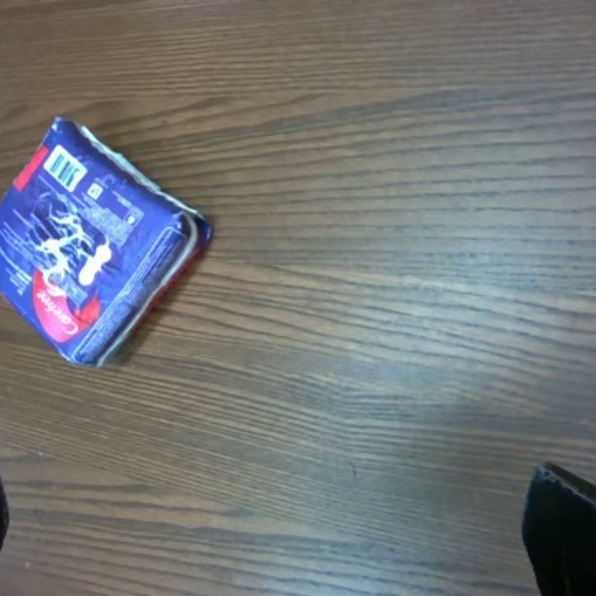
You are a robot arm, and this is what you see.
<question>how to center the jaws on the barcode at (65, 168)? left or right, up or down, how much
Measure in millimeters.</question>
<answer>Left: 133 mm; up: 0 mm.</answer>
<question>gripper pushed 500 mm where it points... still short of the barcode at (65, 168)? Answer yes or no.</question>
<answer>No.</answer>
